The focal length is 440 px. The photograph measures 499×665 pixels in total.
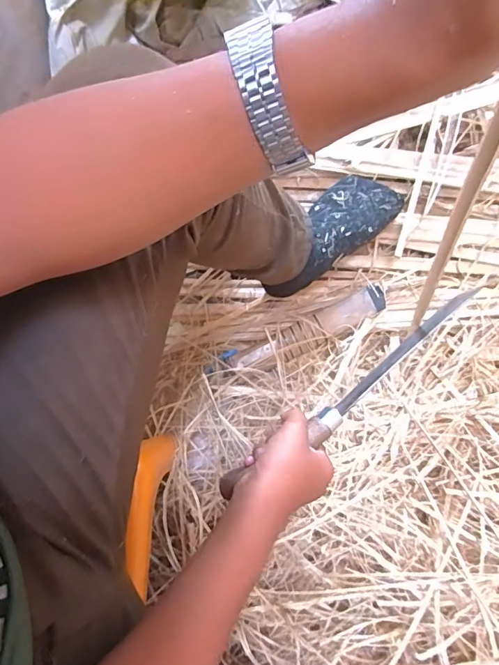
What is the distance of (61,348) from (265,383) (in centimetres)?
41.5

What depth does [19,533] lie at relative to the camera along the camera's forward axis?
0.325 meters

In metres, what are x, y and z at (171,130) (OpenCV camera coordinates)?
(-0.035, -0.089, 0.195)

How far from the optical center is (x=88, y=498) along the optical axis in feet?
1.148

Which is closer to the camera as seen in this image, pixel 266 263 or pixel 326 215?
pixel 266 263

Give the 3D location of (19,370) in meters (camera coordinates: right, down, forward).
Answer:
(-0.157, 0.026, 0.301)

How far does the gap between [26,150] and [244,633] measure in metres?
0.545

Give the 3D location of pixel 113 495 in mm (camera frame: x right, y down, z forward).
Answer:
(-113, 136, 367)

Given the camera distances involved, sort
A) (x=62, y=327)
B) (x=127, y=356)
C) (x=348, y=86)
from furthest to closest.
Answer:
1. (x=127, y=356)
2. (x=62, y=327)
3. (x=348, y=86)

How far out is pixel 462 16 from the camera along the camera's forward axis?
145 mm

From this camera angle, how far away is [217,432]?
64.6 centimetres

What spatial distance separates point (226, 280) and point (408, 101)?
567 millimetres

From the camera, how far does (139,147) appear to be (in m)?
0.200

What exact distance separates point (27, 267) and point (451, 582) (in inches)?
20.25

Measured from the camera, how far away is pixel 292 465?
0.396 m

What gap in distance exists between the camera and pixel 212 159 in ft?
0.662

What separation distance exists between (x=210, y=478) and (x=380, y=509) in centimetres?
23.6

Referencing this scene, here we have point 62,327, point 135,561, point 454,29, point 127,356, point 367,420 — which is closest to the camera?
point 454,29

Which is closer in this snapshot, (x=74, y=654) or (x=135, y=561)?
(x=74, y=654)

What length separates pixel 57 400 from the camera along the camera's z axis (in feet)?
1.038

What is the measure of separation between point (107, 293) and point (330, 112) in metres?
0.185

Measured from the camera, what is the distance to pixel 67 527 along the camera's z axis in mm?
343

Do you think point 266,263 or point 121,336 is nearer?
point 121,336
